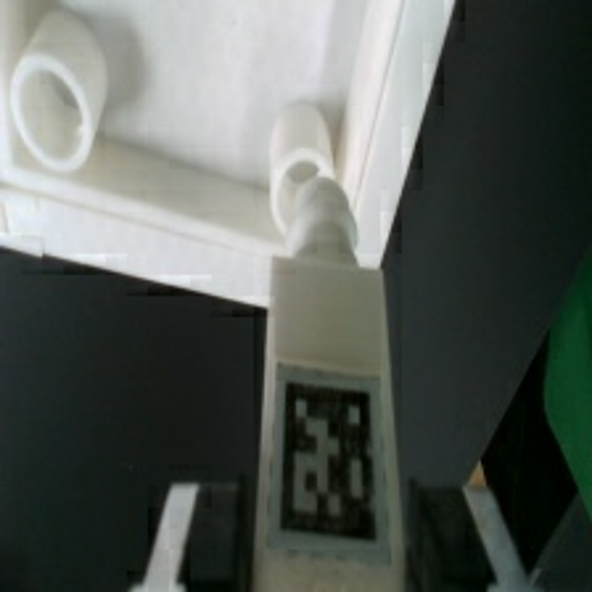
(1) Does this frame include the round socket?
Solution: Yes
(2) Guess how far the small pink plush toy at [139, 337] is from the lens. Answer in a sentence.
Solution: I don't see any small pink plush toy in this image.
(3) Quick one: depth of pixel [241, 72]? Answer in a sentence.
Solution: The distance from the camera to pixel [241, 72] comes out to 8.1in.
